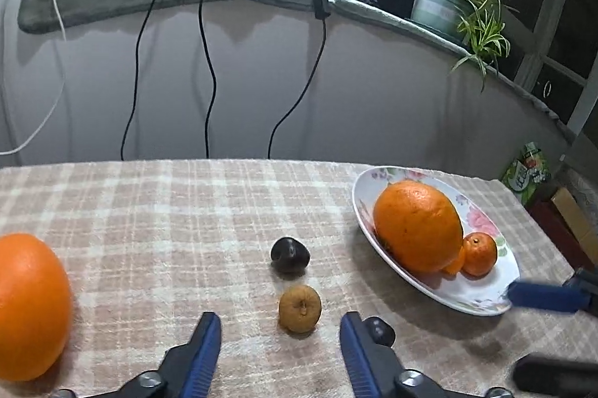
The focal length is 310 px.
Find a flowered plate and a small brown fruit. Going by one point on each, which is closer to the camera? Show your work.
Flowered plate: at (482, 297), depth ≈ 21.3 cm
Small brown fruit: at (299, 306), depth ≈ 17.3 cm
Compare the depths: 17.3 < 21.3
Closer: small brown fruit
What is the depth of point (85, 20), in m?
0.265
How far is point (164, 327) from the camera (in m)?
0.163
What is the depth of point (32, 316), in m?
0.102
